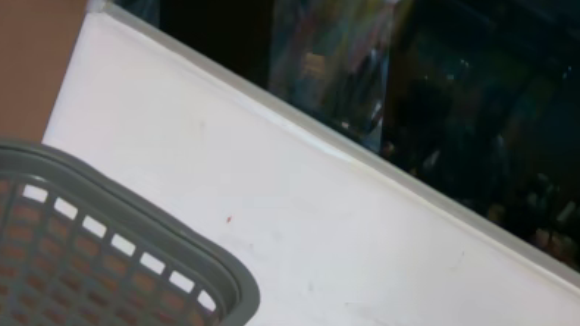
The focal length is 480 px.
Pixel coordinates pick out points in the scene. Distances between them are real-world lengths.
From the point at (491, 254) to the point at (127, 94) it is 646 mm.
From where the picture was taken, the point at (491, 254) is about 713 mm away.
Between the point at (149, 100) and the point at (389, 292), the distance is 507 mm.
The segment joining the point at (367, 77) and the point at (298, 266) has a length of 331 mm.
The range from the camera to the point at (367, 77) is 756 mm.
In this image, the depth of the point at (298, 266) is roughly 799 mm.
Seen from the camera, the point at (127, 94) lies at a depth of 833 mm.
